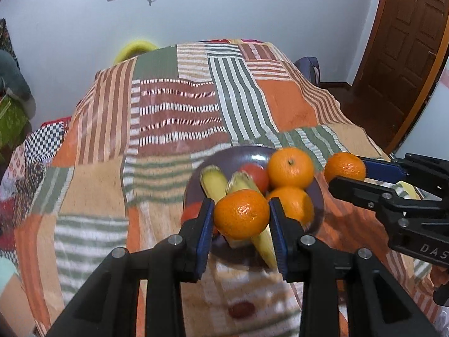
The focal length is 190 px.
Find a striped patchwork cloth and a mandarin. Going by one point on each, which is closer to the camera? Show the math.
Striped patchwork cloth: at (179, 115), depth ~ 36.3 cm
Mandarin: at (241, 214), depth ~ 10.0 cm
Compare the depths: 10.0 < 36.3
Closer to the camera: mandarin
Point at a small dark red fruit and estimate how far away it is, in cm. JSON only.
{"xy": [241, 309], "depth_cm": 15.2}
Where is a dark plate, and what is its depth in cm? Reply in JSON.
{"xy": [317, 199], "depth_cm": 25.6}
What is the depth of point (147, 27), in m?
0.86
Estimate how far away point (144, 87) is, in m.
0.36
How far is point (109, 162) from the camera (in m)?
0.29
